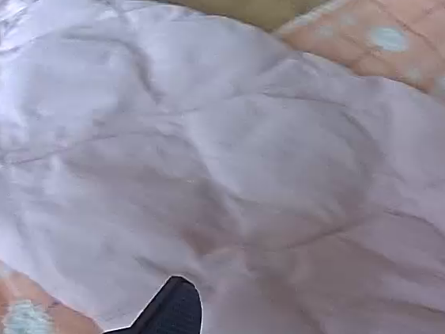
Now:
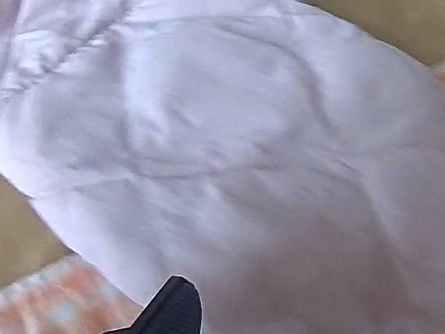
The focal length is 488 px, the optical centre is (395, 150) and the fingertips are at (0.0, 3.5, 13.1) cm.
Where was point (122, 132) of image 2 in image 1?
out of view
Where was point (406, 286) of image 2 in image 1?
[233, 217]
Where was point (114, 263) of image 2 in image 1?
out of view
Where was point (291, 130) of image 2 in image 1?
[122, 103]
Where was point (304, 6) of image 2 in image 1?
[139, 2]
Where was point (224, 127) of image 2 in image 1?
[68, 113]
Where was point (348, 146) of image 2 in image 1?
[174, 107]
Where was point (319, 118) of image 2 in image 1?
[147, 89]
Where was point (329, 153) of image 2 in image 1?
[157, 116]
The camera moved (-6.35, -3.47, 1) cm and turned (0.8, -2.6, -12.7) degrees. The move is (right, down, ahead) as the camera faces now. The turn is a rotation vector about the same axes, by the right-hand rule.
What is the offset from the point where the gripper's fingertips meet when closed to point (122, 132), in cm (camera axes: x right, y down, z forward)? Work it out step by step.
Match in image 1: out of view, so can't triangulate
Depth ≈ 15.7 cm
Right of the camera ≈ -9.9 cm
Down from the camera ≈ -0.7 cm
From the fingertips = (right, down, depth) − fingertips = (-9.9, -0.7, 15.7) − (0.0, 3.5, 13.1) = (-9.9, -4.2, 2.6) cm
Between the fingers? no
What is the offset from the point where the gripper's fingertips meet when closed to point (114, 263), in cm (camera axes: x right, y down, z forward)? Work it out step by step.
Match in image 1: out of view, so can't triangulate
Depth ≈ 13.7 cm
Right of the camera ≈ -9.2 cm
Down from the camera ≈ 3.7 cm
From the fingertips = (right, down, depth) − fingertips = (-9.2, 3.7, 13.7) − (0.0, 3.5, 13.1) = (-9.2, 0.2, 0.6) cm
Between the fingers? no
